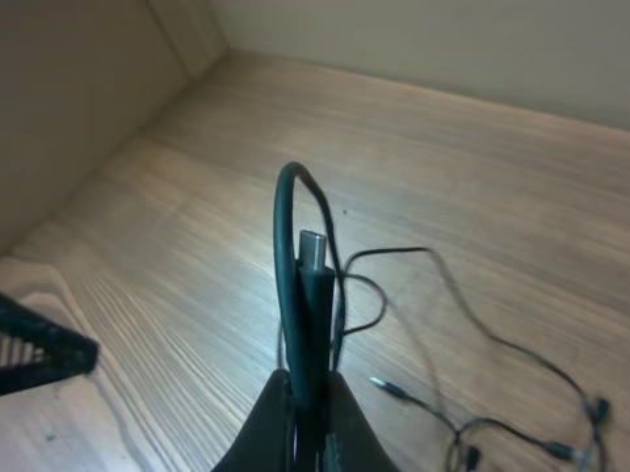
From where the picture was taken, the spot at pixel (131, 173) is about 751 mm away.
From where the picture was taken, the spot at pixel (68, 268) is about 655 mm away.
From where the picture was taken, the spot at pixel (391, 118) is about 636 mm away.
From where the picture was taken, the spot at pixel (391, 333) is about 447 mm away.
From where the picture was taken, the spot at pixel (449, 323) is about 436 mm away.
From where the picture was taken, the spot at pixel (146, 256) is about 620 mm away.
